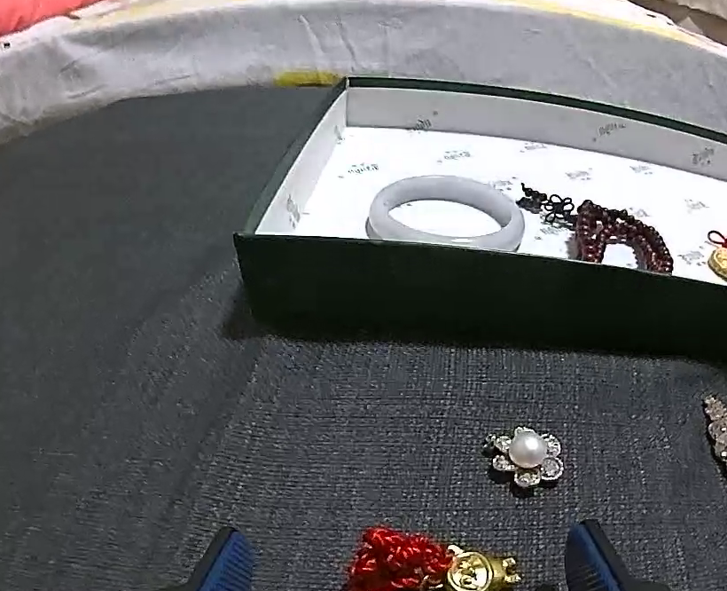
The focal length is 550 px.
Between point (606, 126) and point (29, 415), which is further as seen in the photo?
point (606, 126)

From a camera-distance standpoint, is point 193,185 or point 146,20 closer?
point 193,185

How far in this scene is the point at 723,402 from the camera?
0.157 metres

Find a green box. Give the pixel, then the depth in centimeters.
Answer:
[580, 313], 17.1 centimeters

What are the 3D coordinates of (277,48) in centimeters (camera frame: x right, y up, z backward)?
(-9.7, 27.3, -54.9)

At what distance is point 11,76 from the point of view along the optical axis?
589 mm

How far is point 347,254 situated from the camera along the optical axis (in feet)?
0.564

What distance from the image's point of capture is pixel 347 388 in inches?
6.62

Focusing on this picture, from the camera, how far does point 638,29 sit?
0.482 metres

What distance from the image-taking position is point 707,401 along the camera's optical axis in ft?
0.508

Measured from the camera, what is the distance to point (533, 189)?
0.266 metres

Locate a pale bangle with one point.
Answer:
(445, 213)

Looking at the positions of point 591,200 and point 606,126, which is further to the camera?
point 606,126

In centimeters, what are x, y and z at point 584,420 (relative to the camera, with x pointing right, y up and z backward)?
(6.9, -3.7, -15.6)

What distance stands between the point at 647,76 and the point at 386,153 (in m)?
0.366

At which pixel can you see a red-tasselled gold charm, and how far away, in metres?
(433,571), 0.112 metres

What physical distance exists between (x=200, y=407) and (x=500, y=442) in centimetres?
9.2

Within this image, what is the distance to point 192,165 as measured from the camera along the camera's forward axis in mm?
334

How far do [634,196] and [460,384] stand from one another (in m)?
0.194

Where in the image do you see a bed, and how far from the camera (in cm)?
(314, 34), 54.0 cm

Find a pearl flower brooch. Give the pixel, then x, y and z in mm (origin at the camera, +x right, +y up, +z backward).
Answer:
(525,457), at (44, -44, -140)

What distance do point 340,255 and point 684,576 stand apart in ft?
0.456
